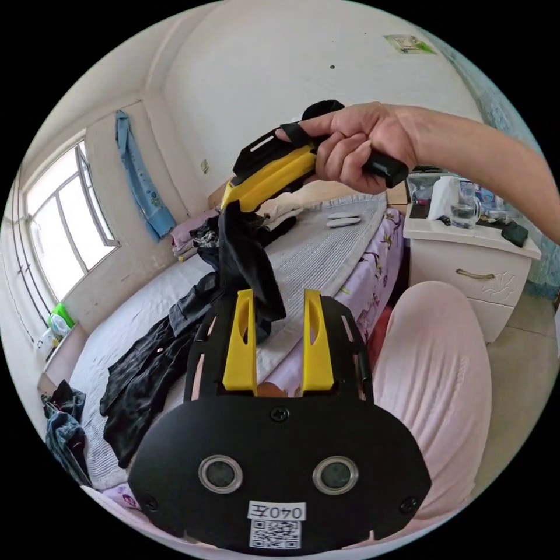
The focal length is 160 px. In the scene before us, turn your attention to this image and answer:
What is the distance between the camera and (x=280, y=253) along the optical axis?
719 mm

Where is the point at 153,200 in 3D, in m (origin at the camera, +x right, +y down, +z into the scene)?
(-1.712, -1.110, 1.589)

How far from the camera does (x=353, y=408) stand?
46mm

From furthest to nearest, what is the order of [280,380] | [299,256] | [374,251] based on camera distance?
[299,256], [374,251], [280,380]

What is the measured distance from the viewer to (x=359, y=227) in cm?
65.1

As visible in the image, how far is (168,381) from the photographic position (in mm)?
299

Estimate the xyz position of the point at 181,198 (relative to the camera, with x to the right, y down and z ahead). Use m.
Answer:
(-1.482, -1.259, 1.927)

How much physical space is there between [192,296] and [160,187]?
223.3cm

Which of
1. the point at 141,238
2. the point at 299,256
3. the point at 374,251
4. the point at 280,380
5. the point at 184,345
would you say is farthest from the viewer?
the point at 141,238

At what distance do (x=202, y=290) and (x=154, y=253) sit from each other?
1.975 metres

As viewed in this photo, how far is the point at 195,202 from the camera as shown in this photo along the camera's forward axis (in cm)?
207.0

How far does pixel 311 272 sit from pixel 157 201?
7.738ft

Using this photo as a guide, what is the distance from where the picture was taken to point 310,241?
706 mm

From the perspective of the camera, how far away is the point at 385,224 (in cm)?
60.1

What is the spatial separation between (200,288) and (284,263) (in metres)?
0.374

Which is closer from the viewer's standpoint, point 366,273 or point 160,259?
point 366,273

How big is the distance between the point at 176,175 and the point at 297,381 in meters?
2.790

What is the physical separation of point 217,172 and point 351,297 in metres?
2.095

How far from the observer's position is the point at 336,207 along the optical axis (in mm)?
913

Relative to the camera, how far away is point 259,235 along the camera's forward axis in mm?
878

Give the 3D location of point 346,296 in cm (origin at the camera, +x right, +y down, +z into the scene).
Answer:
(14.9, 2.7, 37.4)

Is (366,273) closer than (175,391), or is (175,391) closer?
(175,391)

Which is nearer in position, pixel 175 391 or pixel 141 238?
pixel 175 391
